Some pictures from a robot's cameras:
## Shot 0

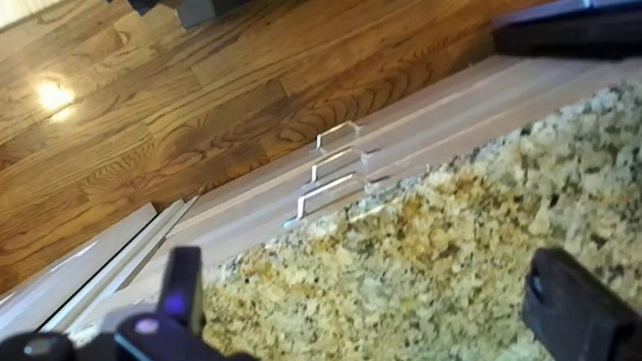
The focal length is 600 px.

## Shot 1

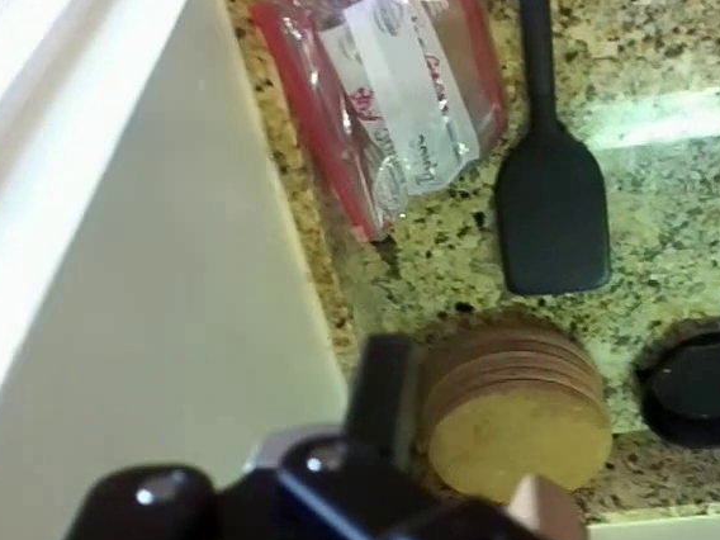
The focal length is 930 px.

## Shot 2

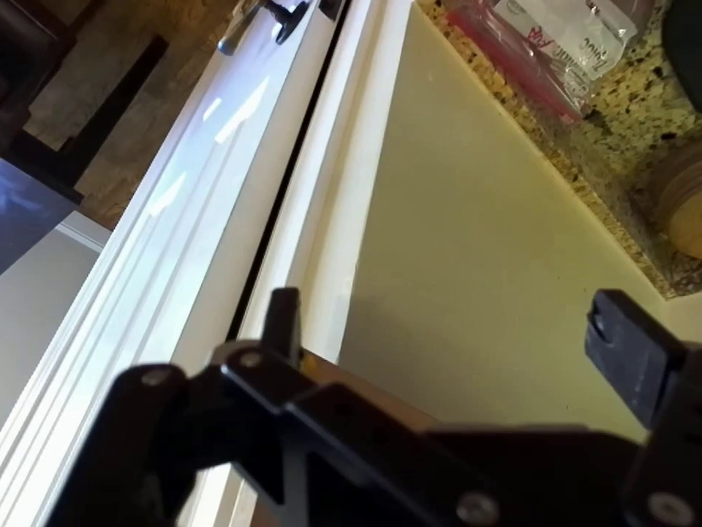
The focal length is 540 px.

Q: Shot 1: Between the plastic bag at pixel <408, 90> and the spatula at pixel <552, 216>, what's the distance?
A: roughly 0.196 meters
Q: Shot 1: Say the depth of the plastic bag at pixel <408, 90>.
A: It's 0.650 meters away.
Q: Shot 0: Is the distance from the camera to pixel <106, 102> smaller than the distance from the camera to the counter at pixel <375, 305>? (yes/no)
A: No.
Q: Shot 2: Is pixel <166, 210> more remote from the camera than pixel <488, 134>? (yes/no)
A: Yes.
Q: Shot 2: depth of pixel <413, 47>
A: Around 0.515 meters.
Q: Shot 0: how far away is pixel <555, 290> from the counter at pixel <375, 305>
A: 0.449 meters or so.
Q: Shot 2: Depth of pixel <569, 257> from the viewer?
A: I'd say 0.622 meters.
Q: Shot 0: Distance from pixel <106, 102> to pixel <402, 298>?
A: I get 1.263 meters.
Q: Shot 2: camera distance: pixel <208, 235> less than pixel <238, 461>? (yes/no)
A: No.
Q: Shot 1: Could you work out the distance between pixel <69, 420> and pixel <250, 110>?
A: Just about 0.318 meters.
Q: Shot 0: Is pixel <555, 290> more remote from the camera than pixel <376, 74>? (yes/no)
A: No.
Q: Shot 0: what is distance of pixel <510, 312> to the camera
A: Its depth is about 0.592 meters.
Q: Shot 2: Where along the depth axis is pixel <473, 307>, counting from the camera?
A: 0.441 meters from the camera.
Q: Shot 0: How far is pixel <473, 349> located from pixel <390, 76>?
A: Around 1.093 meters.
